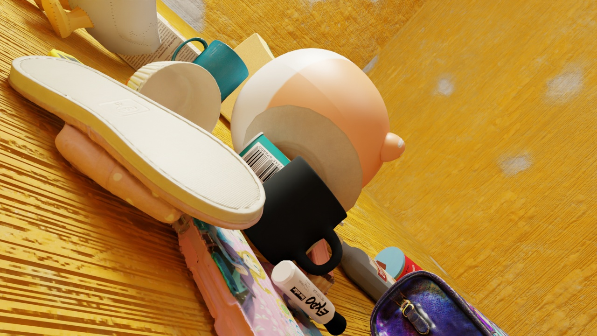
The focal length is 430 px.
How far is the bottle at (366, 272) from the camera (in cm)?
73.4
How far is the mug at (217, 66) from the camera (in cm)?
70.7
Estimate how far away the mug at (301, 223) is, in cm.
45.4
